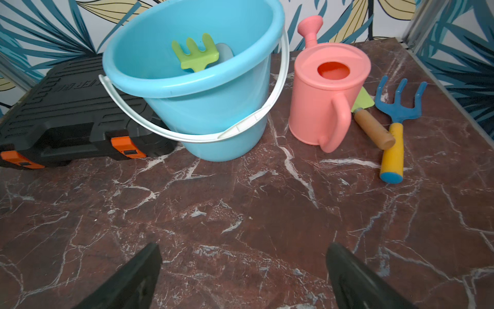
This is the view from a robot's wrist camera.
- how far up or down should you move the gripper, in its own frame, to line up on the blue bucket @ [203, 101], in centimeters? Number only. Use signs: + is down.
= -5.1
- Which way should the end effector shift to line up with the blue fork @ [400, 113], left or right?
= right
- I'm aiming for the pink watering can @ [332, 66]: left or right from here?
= right
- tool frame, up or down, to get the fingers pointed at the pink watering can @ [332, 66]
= up
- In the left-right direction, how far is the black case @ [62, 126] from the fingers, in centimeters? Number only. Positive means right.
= -34.6
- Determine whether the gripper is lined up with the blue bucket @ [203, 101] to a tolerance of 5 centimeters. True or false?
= False
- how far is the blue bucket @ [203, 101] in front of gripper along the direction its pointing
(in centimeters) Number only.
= 12.3
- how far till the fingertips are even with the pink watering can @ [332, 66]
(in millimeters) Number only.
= 206
